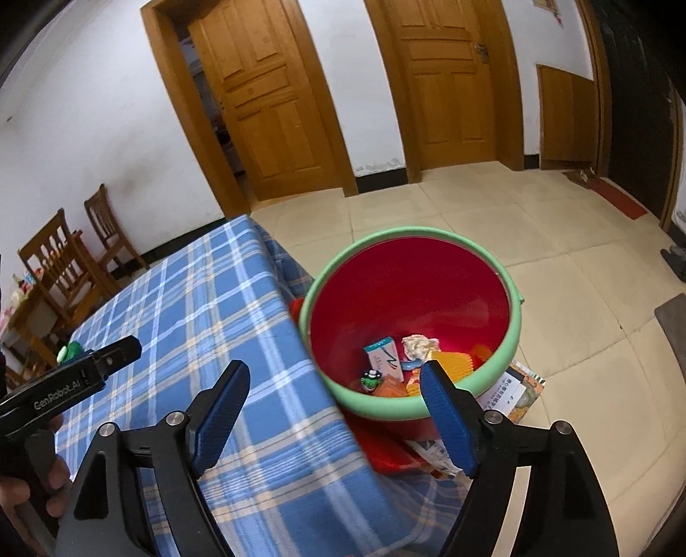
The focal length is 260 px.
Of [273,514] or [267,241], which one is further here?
[267,241]

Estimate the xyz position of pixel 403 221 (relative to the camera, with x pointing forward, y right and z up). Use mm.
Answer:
(1346, 352, 381)

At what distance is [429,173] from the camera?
1721 mm

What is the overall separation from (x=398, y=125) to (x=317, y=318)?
157.5 cm

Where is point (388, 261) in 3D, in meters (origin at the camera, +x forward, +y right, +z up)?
(0.364, 0.072, 0.044)

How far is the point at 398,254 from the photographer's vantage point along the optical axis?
0.36 meters

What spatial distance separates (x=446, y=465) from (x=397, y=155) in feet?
5.59

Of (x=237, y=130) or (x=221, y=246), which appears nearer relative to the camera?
(x=221, y=246)

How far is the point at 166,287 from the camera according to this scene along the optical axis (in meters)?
0.38

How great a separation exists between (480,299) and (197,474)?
0.35m

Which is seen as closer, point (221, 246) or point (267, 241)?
point (221, 246)

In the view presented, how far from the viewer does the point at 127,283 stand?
1.89m

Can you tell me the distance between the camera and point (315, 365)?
20.6 cm

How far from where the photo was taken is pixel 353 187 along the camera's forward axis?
1687 mm

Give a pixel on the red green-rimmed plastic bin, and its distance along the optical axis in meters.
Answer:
(412, 240), 0.338 meters

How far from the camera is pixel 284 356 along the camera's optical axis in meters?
0.21

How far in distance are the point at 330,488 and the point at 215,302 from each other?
0.816ft

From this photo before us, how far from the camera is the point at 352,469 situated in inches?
5.36
